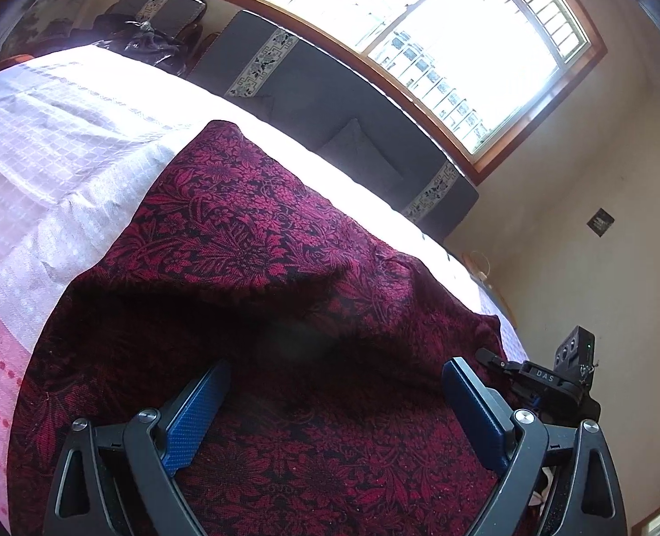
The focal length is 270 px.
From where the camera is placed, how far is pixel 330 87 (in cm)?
96.5

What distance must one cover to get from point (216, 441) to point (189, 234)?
0.08 meters

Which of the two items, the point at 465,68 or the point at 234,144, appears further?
the point at 465,68

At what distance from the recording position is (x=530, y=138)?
1.18 metres

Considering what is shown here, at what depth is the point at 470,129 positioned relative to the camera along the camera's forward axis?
137.2 cm

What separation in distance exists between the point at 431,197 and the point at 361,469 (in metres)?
1.31

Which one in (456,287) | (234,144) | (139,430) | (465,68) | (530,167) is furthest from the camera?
(530,167)

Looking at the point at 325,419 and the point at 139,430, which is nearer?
the point at 139,430

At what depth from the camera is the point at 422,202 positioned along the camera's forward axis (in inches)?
49.25

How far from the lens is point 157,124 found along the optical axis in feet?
0.70

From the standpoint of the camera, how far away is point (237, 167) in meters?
0.15

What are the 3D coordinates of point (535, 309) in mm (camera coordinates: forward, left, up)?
(1325, -1275, -241)

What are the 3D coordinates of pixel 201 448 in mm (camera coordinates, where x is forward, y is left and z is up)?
(78, 49, -67)

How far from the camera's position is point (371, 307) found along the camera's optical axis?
137mm

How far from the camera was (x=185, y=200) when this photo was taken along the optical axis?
107 mm

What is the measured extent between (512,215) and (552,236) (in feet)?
1.10

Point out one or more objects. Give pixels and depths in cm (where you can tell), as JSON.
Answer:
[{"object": "pale checked sheet", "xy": [54, 158]}, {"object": "bright barred window", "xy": [445, 34]}, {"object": "dark grey headboard", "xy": [334, 96], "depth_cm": 98.3}]

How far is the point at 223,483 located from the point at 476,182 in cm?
170.5
